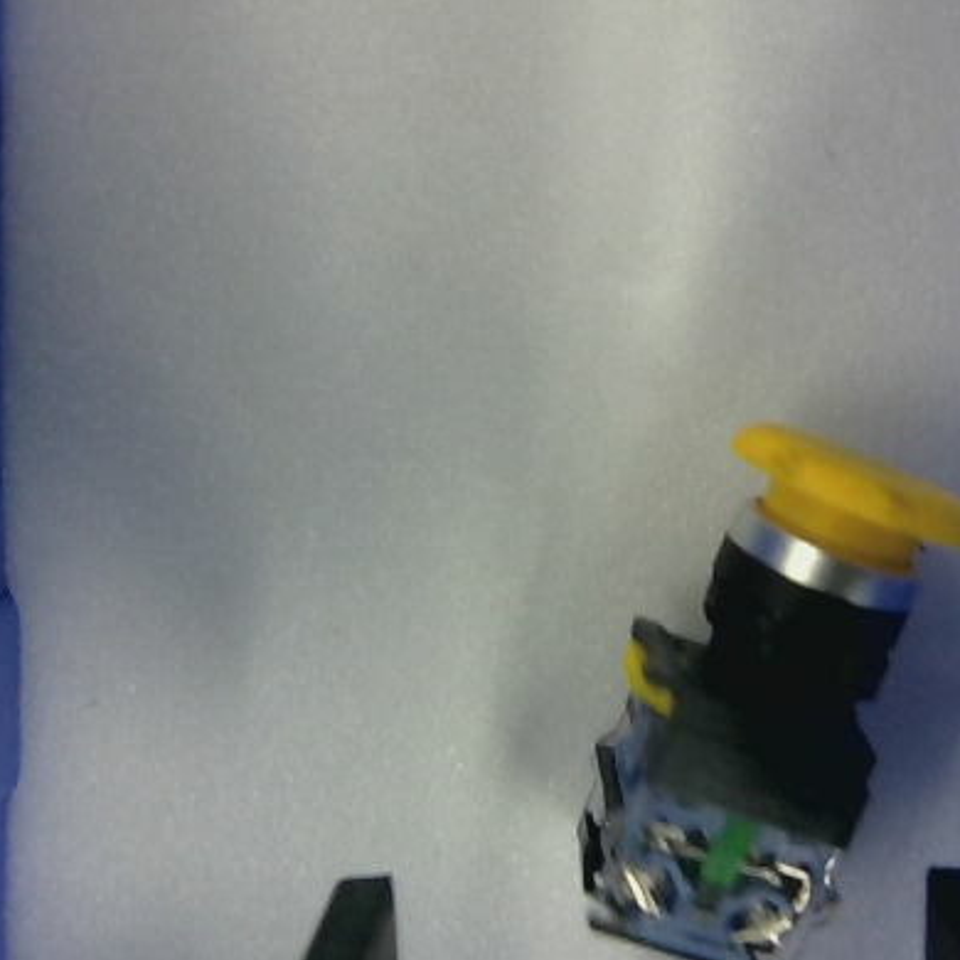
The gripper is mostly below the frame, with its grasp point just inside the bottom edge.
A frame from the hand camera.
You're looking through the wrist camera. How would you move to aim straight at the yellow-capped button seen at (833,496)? The sideways and vertical offset from the gripper's axis to the yellow-capped button seen at (833,496) is 25mm right and 59mm up.
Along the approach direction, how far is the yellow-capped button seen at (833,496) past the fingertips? The axial distance from the jaws to the yellow-capped button seen at (833,496) is 10mm.
